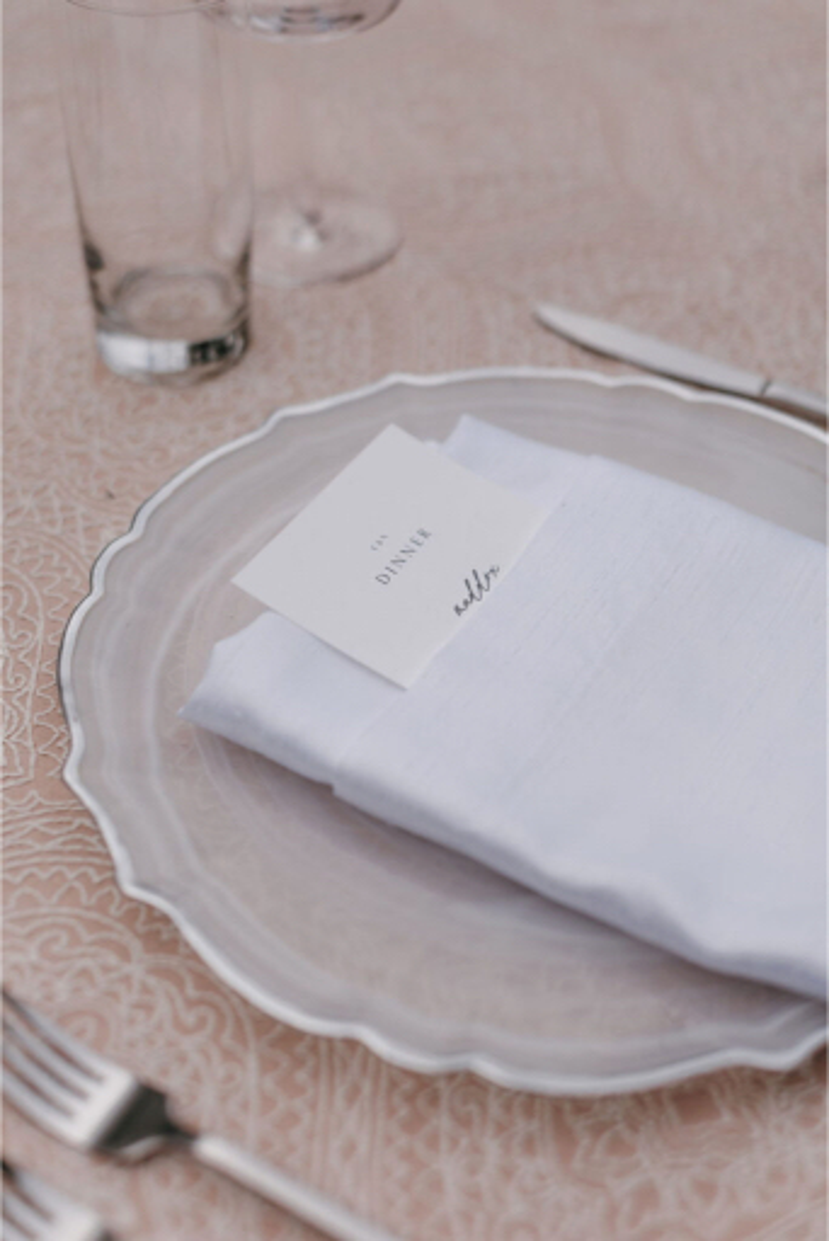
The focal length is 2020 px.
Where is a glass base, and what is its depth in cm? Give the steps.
Pixel: (173, 326)
Opposite edges: (95, 335), (246, 318)
Size in pixels = sqrt((246 - 95)^2 + (335 - 318)^2) = 152 px
Physical size ≈ 6.0 cm
Distance = focal length * physical size / size in pixels = 2020 * 6.0 / 152 = 79.7 cm
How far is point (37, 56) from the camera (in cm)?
100.1
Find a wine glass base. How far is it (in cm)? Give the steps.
Pixel: (321, 238)
Opposite edges: (255, 243), (398, 233)
Size in pixels = sqrt((398 - 255)^2 + (243 - 233)^2) = 143 px
Physical size ≈ 6.4 cm
Distance = focal length * physical size / size in pixels = 2020 * 6.4 / 143 = 90.4 cm
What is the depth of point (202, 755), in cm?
64.7
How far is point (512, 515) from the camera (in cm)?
68.6
